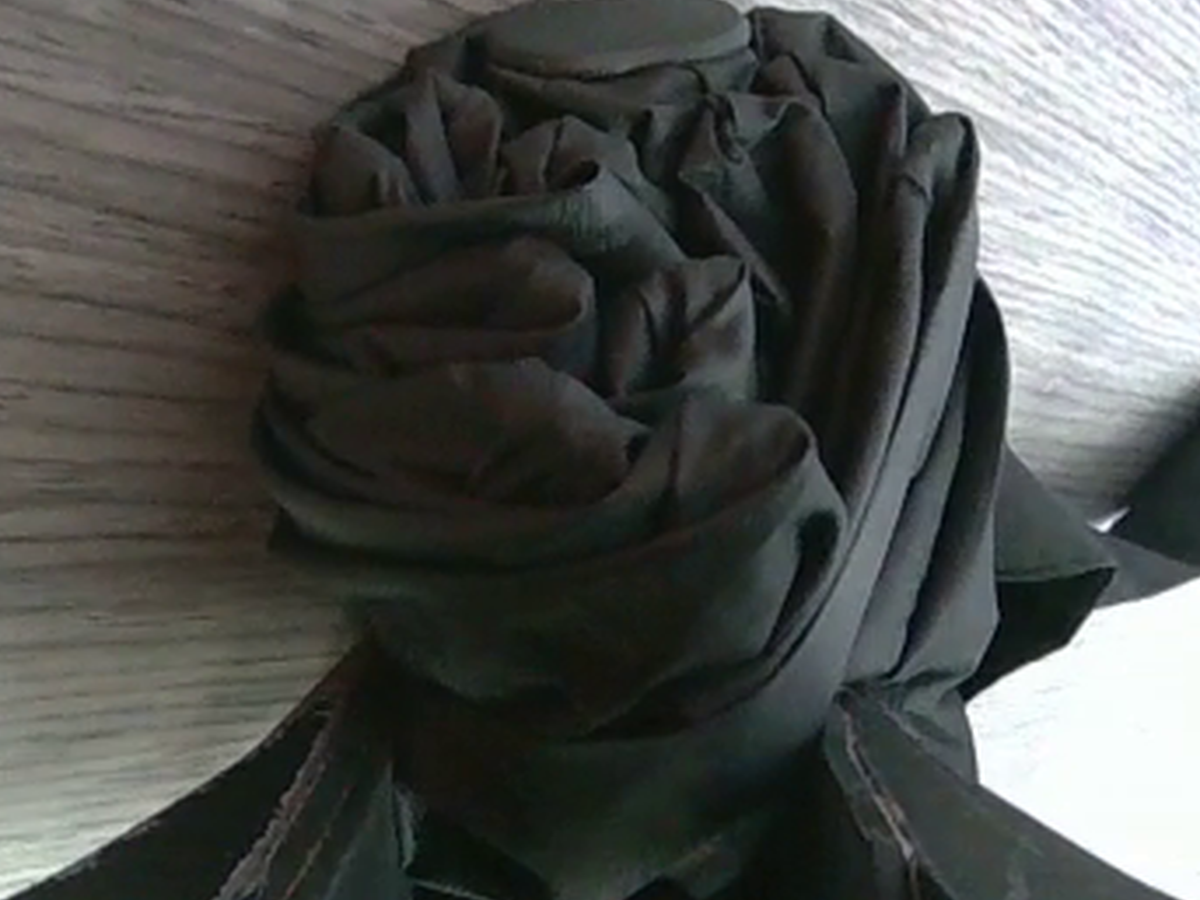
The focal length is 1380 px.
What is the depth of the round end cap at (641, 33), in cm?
12.6
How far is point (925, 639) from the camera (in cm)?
12.9
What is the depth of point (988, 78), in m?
0.181
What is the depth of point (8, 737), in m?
0.127
